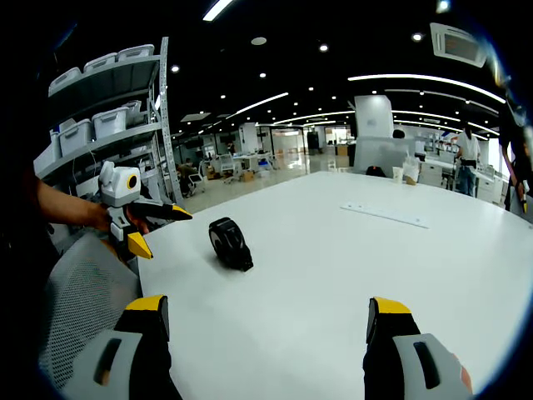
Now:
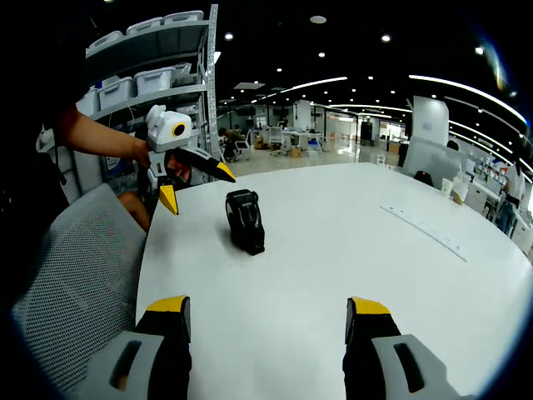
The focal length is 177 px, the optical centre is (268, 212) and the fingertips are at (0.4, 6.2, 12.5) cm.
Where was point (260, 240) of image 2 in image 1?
[248, 258]
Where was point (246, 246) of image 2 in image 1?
[237, 264]
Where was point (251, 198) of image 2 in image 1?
[232, 224]
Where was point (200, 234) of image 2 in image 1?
[189, 264]
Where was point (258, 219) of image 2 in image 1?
[242, 240]
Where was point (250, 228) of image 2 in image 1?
[237, 249]
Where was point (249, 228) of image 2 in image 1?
[236, 249]
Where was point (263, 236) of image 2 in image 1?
[249, 253]
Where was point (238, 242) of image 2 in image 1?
[229, 263]
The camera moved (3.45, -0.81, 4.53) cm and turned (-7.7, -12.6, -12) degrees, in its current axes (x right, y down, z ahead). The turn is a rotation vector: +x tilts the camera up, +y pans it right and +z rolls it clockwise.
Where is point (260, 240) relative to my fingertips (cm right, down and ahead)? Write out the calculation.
In image 1: (248, 258)
Lens distortion: too large to triangulate
Depth ≈ 28.8 cm
Right of the camera = (x − centre x) × depth ÷ focal length = (260 − 268) × 28.8 ÷ 177 = -1.3 cm
Down from the camera = (y − centre y) × depth ÷ focal length = (240 − 212) × 28.8 ÷ 177 = 4.6 cm
From the fingertips = (right, down, depth) − fingertips = (-1.3, 4.6, 28.8) − (0.4, 6.2, 12.5) = (-1.7, -1.6, 16.3) cm
If I closed now, would that point be between the fingertips? no
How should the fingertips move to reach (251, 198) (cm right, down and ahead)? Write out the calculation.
In image 1: (232, 224)
Lens distortion: small
With the camera's turn undone = (232, 224) rotated by (7.7, 12.6, 12) degrees = (272, 197)
Disparity in x = 272 − 251 = 21 px
Pixels from centre = 272 − 268 = 4 px
Depth = (focal length × move right − pixels from centre × move ahead) ÷ disparity = (177 × 3.45 − 4 × 4.53) ÷ 21 = (610.65 − 18.12) ÷ 21 = 592.53 ÷ 21 = 28.2 cm
Right of the camera = (x − centre x) × depth ÷ focal length = (251 − 268) × 28.2 ÷ 177 = -2.7 cm
Down from the camera = (y − centre y) × depth ÷ focal length = (198 − 212) × 28.2 ÷ 177 = -2.2 cm
From the fingertips = (right, down, depth) − fingertips = (-2.7, -2.2, 28.2) − (0.4, 6.2, 12.5) = (-3.1, -8.4, 15.7) cm
If I closed now, would that point be between the fingertips? no
